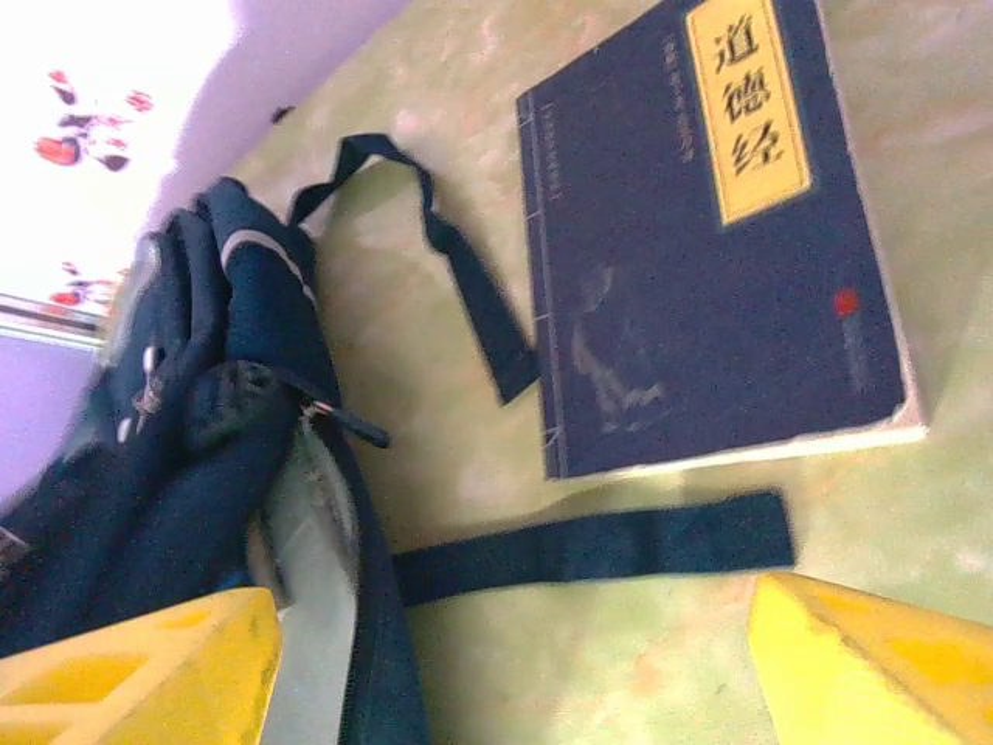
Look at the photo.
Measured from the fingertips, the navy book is 16.0 centimetres away.
